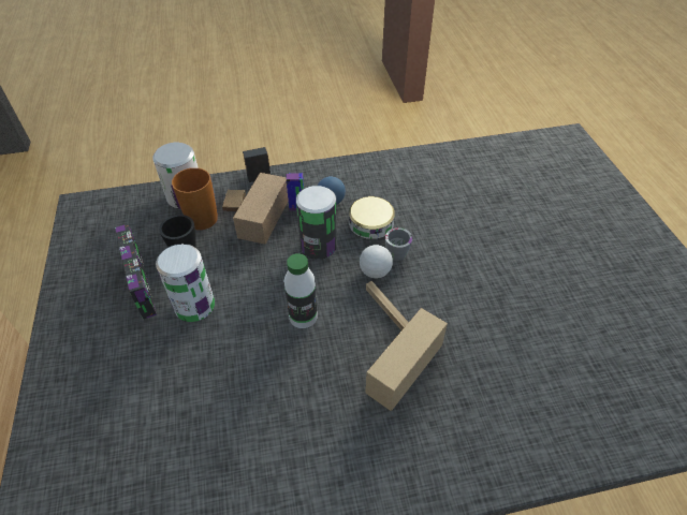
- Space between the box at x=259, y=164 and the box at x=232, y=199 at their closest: 1.4 inches
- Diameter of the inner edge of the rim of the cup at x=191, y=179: 2.5 inches
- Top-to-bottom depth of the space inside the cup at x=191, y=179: 3.8 inches
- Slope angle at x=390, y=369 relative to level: 0°
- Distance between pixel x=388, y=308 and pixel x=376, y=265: 2.9 inches
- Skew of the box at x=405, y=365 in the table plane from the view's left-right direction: 52°
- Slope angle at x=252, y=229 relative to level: 90°
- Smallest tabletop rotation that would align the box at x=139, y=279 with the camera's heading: 23°
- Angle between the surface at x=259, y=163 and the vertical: 0°
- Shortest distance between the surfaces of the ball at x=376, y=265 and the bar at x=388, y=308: 0.3 inches
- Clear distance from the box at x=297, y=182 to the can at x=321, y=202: 2.7 inches
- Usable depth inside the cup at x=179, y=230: 2.2 inches
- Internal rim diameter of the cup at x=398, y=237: 1.5 inches
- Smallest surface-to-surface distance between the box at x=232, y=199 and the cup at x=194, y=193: 0.5 inches
